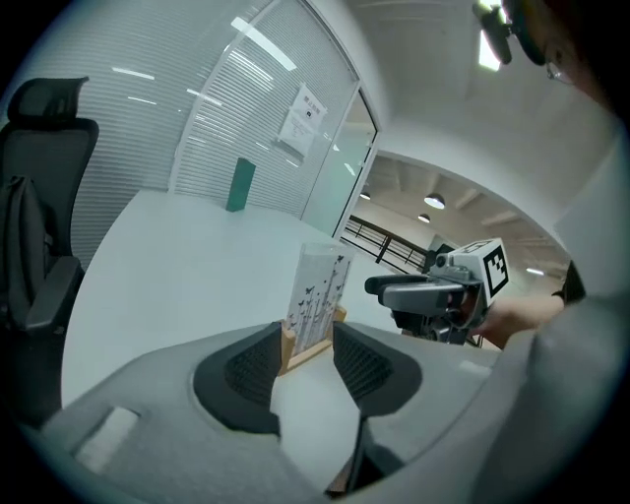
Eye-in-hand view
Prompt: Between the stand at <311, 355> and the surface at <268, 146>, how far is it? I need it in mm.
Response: 1126 mm

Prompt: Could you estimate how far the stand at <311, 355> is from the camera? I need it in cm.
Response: 17.5 cm

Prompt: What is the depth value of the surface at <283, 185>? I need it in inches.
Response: 44.4 in

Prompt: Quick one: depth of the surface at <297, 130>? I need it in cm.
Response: 94.3 cm

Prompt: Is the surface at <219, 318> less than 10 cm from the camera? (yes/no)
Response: No

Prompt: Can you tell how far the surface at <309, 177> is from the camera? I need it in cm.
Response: 131.6 cm

